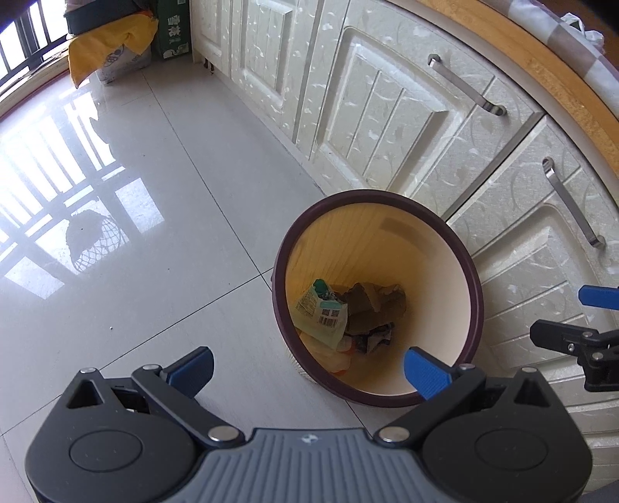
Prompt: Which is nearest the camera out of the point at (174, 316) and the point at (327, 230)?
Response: The point at (327, 230), I think.

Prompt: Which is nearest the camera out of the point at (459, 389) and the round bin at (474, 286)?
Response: The point at (459, 389), I think.

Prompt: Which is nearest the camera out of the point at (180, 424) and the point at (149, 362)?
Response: The point at (180, 424), I think.

